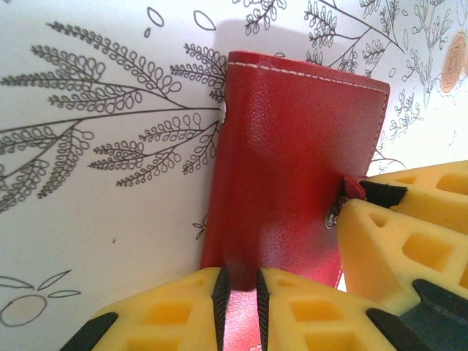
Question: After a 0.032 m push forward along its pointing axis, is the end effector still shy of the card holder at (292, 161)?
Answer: no

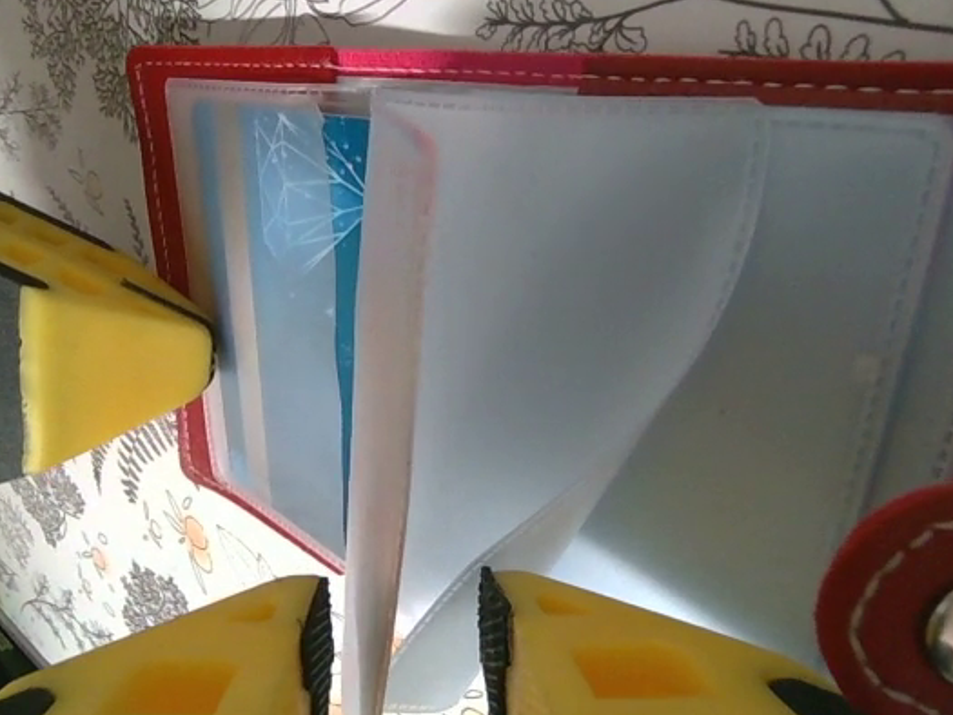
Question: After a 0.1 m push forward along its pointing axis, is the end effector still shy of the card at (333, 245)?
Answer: no

